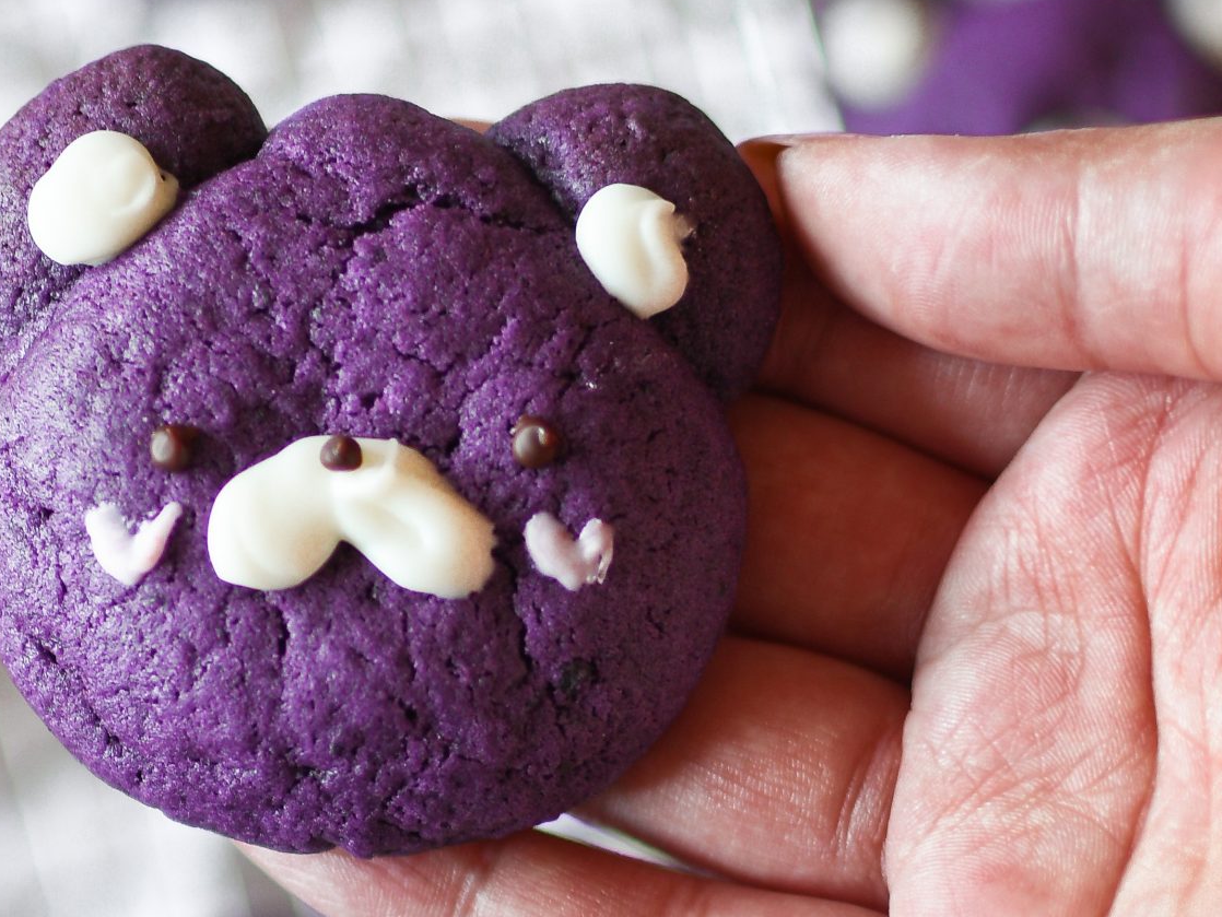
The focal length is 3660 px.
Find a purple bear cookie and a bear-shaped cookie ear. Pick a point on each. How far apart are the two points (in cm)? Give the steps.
Purple bear cookie: pixel (355, 445), depth ≈ 27.3 cm
Bear-shaped cookie ear: pixel (662, 218), depth ≈ 28.1 cm
Gap in the image plane ≈ 3.0 cm
Depth gap = 28.1 − 27.3 = 0.8 cm
Total distance = √(gap in the image plane² + depth gap²) = √(3.0² + 0.8²) = 3.1 cm
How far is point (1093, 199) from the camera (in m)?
0.292
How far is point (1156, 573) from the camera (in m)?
0.300
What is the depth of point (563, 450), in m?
0.279
